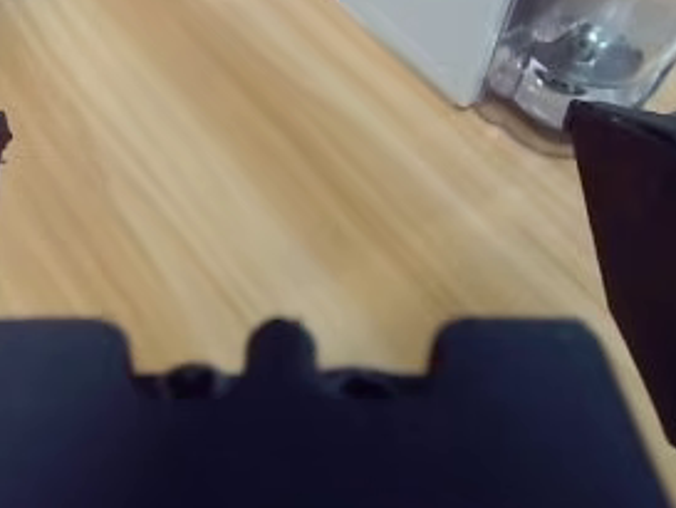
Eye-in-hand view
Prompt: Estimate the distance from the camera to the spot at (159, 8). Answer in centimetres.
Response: 46.4 centimeters from the camera.

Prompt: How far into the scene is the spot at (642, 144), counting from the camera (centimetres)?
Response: Estimated at 9.9 centimeters.

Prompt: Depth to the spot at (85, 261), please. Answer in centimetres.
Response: It's about 37.6 centimeters away.

